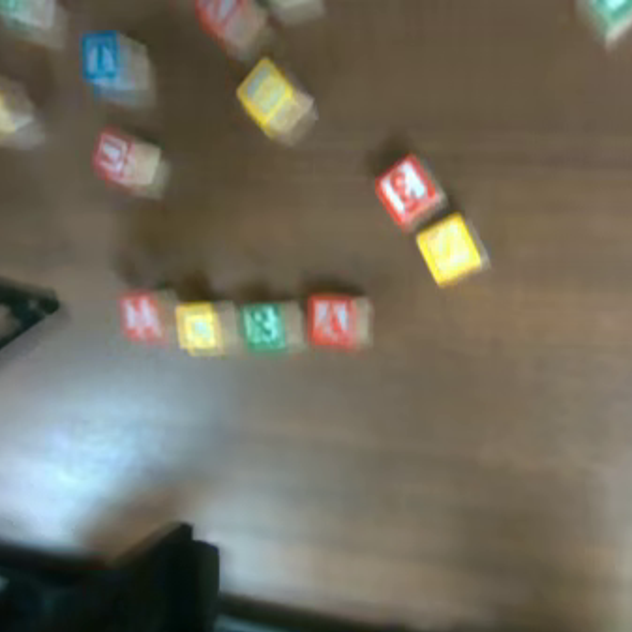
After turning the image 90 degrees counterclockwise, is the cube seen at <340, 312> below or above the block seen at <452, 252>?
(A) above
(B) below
(B) below
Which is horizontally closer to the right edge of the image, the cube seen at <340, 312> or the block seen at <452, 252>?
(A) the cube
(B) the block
(B) the block
